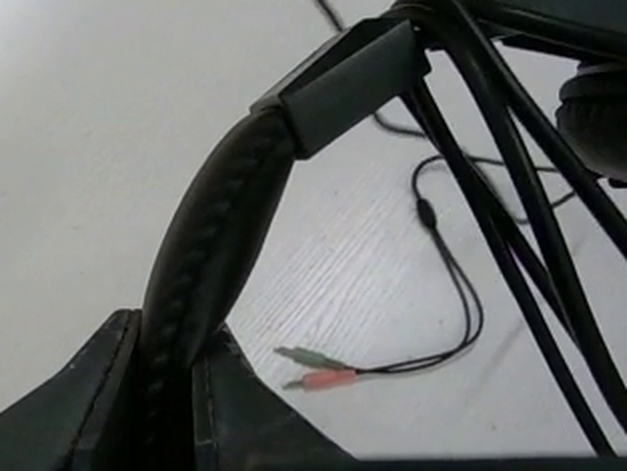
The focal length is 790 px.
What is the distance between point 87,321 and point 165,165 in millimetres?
132

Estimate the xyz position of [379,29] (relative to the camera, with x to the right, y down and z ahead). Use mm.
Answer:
(10, -32, 122)

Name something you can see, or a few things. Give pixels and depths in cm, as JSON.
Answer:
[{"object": "padded headband", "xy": [215, 227], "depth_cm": 11.7}, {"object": "table", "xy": [27, 155], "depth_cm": 58.6}]

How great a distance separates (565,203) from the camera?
56.4cm

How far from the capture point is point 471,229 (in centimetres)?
55.8

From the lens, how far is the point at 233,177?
0.118 m

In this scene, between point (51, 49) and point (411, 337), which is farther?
point (51, 49)

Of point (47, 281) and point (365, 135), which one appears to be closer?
point (47, 281)

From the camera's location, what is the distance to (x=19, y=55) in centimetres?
62.5

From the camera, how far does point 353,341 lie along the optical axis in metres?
0.525

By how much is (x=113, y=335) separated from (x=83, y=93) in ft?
1.717

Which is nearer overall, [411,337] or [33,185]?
[411,337]

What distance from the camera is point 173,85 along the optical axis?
2.002 ft

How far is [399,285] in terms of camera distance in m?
0.541

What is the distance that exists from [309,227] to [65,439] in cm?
47.8

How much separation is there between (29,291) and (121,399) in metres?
0.472

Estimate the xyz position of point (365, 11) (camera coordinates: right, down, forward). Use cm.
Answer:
(4.0, -17.9, 63.6)

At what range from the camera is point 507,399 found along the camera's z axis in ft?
1.675
